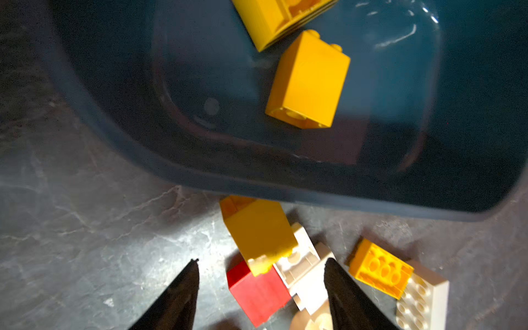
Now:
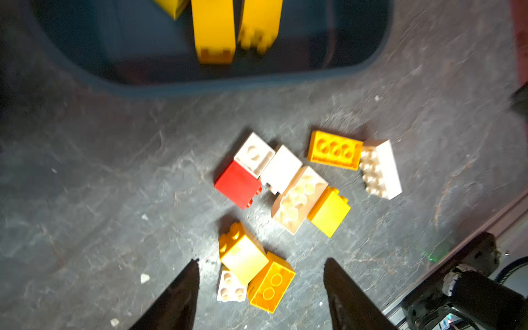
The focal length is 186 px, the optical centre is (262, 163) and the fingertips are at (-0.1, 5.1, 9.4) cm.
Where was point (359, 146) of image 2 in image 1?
[407, 270]
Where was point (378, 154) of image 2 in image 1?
[433, 294]
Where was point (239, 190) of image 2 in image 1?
[260, 301]
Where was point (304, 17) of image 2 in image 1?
[388, 99]
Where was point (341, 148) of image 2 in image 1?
[389, 267]
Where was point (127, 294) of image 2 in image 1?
out of view
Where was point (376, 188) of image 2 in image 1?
[411, 326]
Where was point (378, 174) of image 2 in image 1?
[424, 317]
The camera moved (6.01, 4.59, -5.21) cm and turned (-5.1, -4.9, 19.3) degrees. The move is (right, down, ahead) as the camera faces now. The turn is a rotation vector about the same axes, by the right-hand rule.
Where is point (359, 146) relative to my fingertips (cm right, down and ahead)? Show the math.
Same point in image 1: (407, 270)
Lens distortion: small
Corrected for the turn = (407, 270) rotated by (5.1, 4.9, -19.3) degrees = (455, 199)
Shift in x = 455 - 359 = 96 px
Pixels from centre = 455 - 262 = 193 px
Depth = (focal length · move right - pixels from centre · move ahead) / shift = (186 · 6.01 - 193 · (-5.21)) / 96 = (1117.86 - (-1005.53)) / 96 = 2123.39 / 96 = 22.1 cm
Right of the camera = (x - centre x) · depth / focal length = (359 - 262) · 22.1 / 186 = 11.5 cm
Down from the camera = (y - centre y) · depth / focal length = (146 - 163) · 22.1 / 186 = -2.0 cm
From the fingertips = (right, down, depth) - fingertips = (11.5, -2.0, 22.1) - (-0.1, 5.1, 9.4) = (11.6, -7.1, 12.7) cm
Between the fingers? no
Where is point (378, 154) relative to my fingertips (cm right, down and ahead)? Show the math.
Same point in image 1: (433, 294)
Lens distortion: small
Corrected for the turn = (433, 294) rotated by (5.1, 4.9, -19.3) degrees = (490, 214)
Shift in x = 490 - 378 = 112 px
Pixels from centre = 490 - 262 = 228 px
Depth = (focal length · move right - pixels from centre · move ahead) / shift = (186 · 6.01 - 228 · (-5.21)) / 112 = (1117.86 - (-1187.88)) / 112 = 2305.74 / 112 = 20.6 cm
Right of the camera = (x - centre x) · depth / focal length = (378 - 262) · 20.6 / 186 = 12.8 cm
Down from the camera = (y - centre y) · depth / focal length = (154 - 163) · 20.6 / 186 = -1.0 cm
From the fingertips = (right, down, depth) - fingertips = (12.8, -1.0, 20.6) - (-0.1, 5.1, 9.4) = (12.9, -6.1, 11.2) cm
Between the fingers? no
